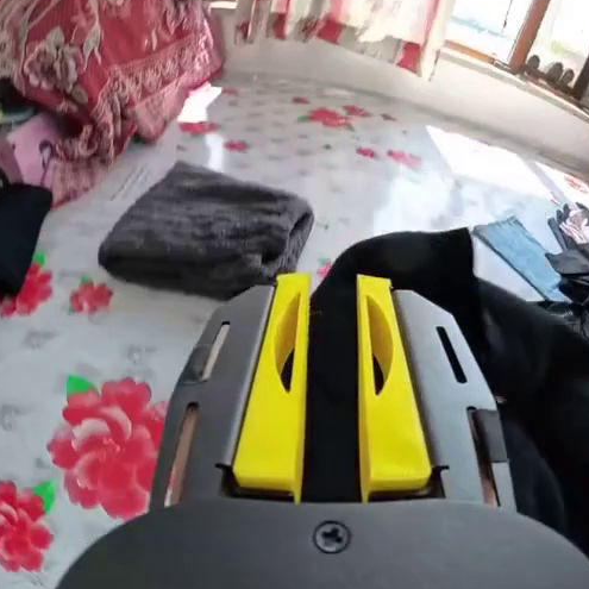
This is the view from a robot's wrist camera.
How far away does the spot at pixel x=154, y=179 sit from the point where this was shot?
=> I'd estimate 0.916 meters.
Compute the norm of the vector from the spot at pixel x=551, y=161 to the spot at pixel x=415, y=22.
=> About 1.341 meters apart.
How far away from the viewer does the spot at pixel x=242, y=8 sit?
=> Around 1.292 meters.
